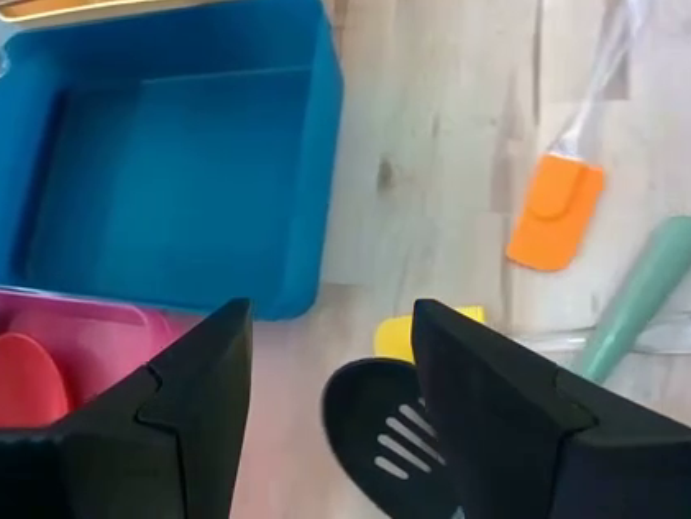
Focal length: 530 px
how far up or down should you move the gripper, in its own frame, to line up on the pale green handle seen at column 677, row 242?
down: 34 mm
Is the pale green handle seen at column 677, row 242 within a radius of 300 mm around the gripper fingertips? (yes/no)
yes
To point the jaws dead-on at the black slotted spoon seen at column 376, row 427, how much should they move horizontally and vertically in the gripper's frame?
right: 34 mm / down: 126 mm
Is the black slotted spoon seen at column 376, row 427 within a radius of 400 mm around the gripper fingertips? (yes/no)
yes
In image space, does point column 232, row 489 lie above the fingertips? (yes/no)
no
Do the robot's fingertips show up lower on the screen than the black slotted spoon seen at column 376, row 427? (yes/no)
no
